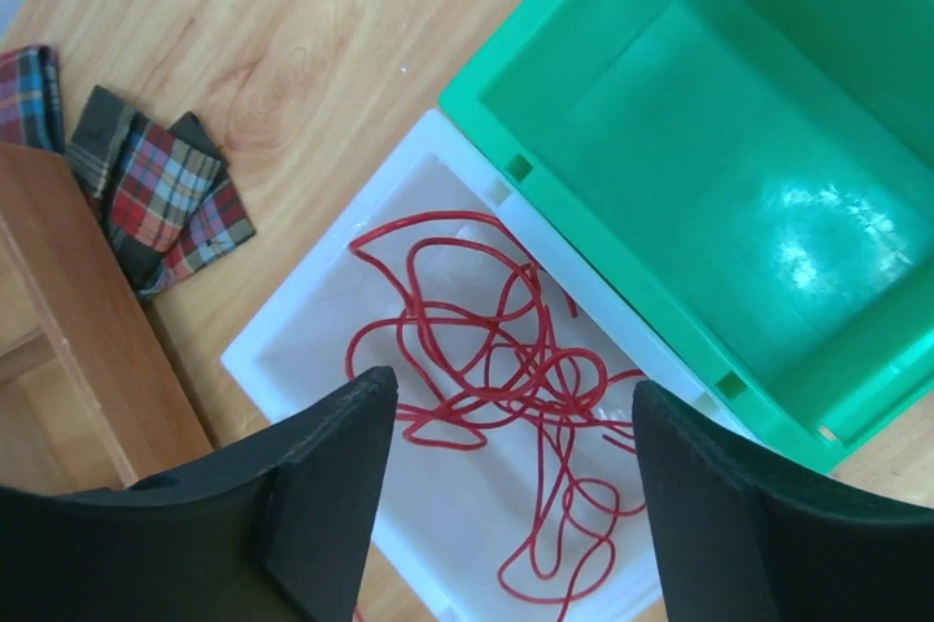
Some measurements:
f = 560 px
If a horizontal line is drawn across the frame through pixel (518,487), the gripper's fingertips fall above it.
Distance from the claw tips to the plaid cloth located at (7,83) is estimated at 34.2 centimeters.
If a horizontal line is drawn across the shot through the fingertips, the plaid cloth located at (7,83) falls above it.
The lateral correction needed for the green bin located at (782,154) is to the right.
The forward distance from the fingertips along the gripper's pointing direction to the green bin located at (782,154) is 11.2 centimeters.
